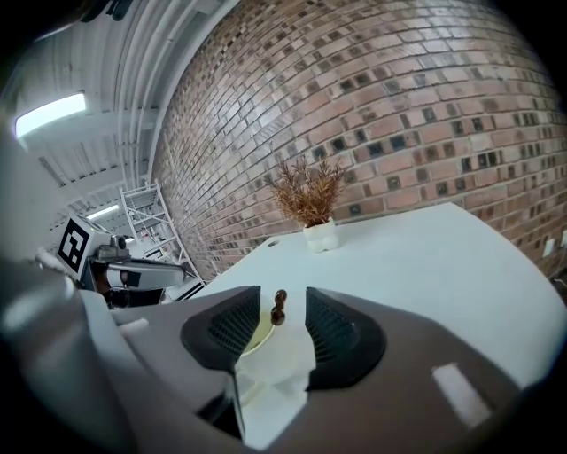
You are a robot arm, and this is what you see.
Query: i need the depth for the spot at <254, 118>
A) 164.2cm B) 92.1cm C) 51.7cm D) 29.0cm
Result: C)
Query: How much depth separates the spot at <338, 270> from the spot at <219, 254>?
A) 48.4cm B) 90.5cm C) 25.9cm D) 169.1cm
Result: B)
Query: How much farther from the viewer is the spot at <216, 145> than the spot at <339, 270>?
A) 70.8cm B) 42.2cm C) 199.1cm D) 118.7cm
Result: B)
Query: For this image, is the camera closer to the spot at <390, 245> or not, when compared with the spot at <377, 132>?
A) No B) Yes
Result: B)
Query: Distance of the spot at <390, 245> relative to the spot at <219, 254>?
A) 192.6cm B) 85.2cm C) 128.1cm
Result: C)
